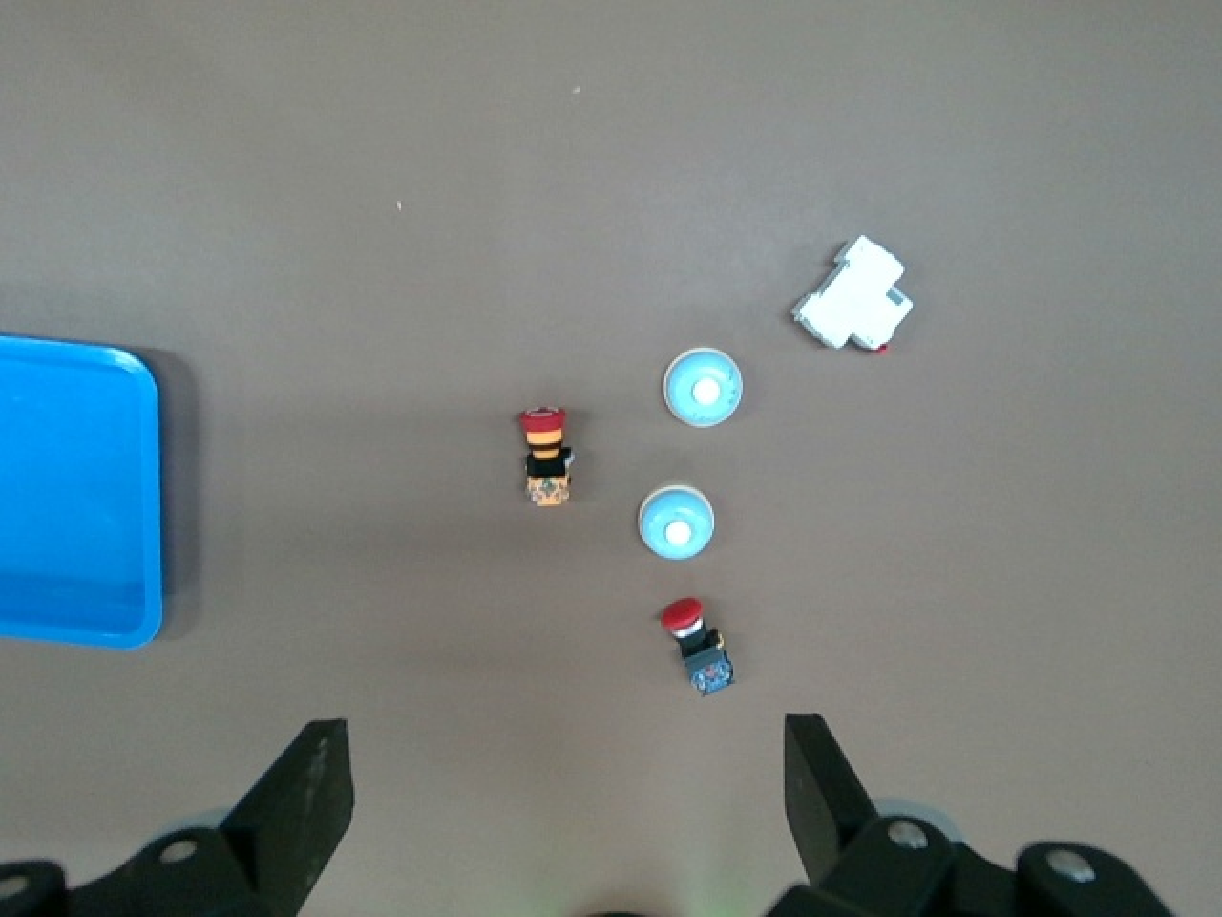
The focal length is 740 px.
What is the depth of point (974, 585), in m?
0.639
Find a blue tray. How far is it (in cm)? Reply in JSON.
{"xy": [79, 402], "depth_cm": 62.7}
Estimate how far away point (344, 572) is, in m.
0.655
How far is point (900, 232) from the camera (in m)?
0.584
